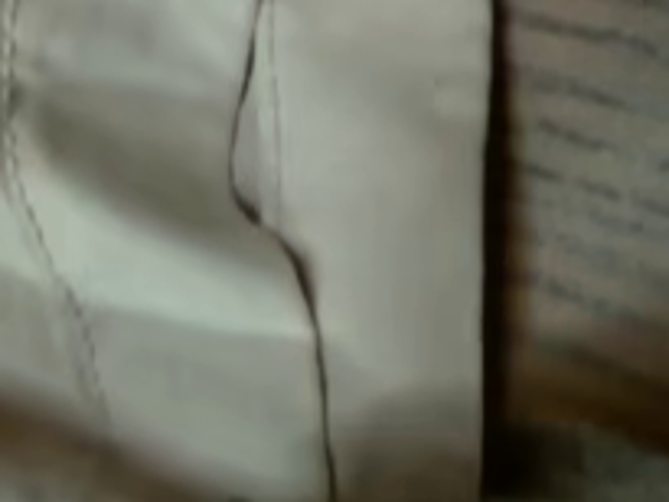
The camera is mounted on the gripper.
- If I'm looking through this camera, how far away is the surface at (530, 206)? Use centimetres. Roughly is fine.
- 11 cm
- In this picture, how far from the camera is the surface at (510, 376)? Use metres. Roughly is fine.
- 0.12 m
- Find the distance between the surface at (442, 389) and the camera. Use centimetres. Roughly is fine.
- 12 cm
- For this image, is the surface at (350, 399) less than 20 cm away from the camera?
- yep
